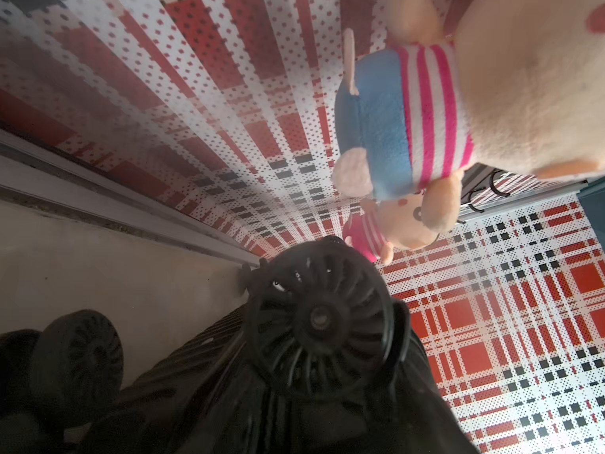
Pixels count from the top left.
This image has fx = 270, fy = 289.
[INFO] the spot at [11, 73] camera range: 0.180 m.
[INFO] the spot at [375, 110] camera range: 0.146 m.
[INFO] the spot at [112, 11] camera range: 0.155 m.
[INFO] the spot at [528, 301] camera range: 0.689 m.
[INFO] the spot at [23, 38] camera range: 0.163 m.
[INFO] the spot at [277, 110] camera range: 0.246 m.
